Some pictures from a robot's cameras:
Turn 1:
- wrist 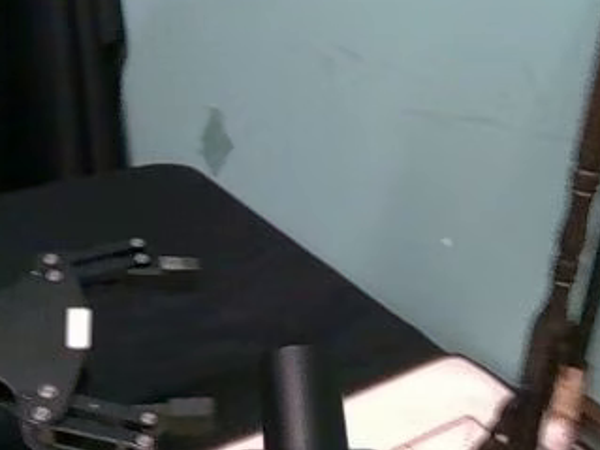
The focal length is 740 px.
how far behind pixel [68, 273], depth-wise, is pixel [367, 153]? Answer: 24.0 cm
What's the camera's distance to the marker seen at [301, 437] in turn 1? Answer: 16.1 cm
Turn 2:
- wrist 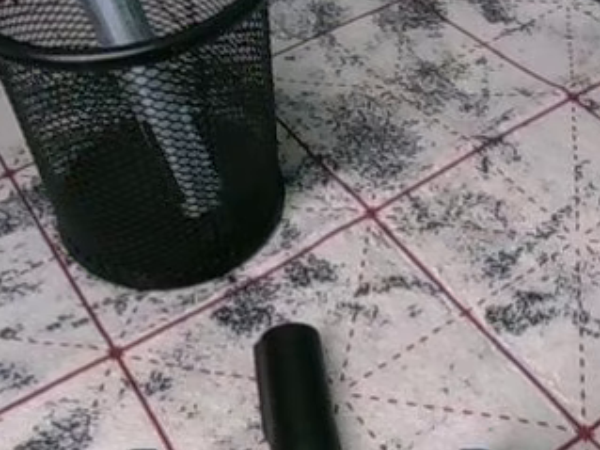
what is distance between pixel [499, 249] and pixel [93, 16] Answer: 15.0 cm
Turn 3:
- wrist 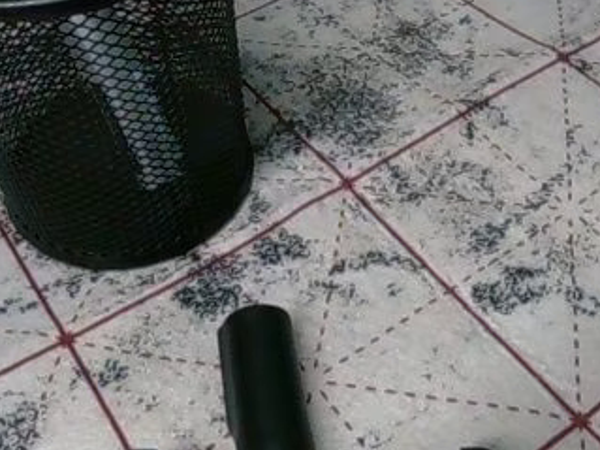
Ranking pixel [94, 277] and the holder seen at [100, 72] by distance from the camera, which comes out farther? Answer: Pixel [94, 277]
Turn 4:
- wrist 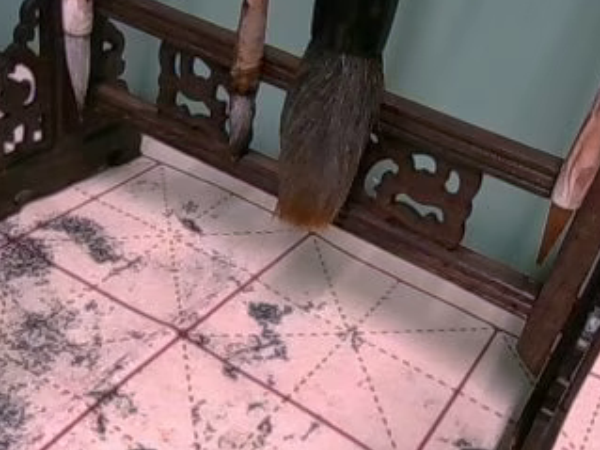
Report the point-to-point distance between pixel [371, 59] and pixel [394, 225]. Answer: 6.8 cm
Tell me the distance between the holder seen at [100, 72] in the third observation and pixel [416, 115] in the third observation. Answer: 12.7 cm
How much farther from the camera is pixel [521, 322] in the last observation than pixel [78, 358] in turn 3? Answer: 13.2 cm
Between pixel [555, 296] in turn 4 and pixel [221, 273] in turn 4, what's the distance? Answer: 14.8 cm
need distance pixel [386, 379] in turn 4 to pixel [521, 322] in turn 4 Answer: 8.1 cm
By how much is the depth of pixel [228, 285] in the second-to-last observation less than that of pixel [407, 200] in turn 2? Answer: 4.8 cm
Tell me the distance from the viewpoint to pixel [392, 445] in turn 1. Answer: 44.3 cm
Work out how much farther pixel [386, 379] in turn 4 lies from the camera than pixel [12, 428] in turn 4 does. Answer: 4.8 cm
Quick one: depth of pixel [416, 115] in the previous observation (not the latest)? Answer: 26.2 cm
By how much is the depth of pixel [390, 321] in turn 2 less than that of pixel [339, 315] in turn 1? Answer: 33.5 cm
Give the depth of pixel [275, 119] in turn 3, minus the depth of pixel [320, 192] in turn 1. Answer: -37.4 cm
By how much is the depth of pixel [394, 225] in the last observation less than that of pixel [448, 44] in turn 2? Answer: 4.9 cm
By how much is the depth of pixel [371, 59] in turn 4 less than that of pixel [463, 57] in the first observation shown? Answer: 23.2 cm
